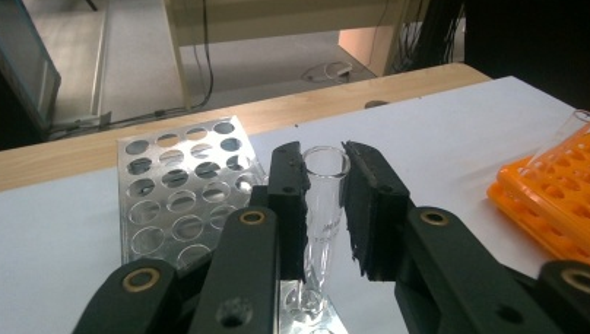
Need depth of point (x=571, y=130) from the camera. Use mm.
Point (x=571, y=130) sits about 244 millimetres away.
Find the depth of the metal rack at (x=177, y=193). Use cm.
Maybe 21.8 centimetres.
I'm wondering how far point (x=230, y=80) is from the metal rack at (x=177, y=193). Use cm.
Somewhere around 169.2 centimetres.
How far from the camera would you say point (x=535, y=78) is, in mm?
Roughly 1077 millimetres from the viewpoint.
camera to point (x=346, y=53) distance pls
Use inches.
Roughly 83.8 inches.
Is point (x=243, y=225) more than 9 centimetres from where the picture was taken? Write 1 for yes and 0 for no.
0
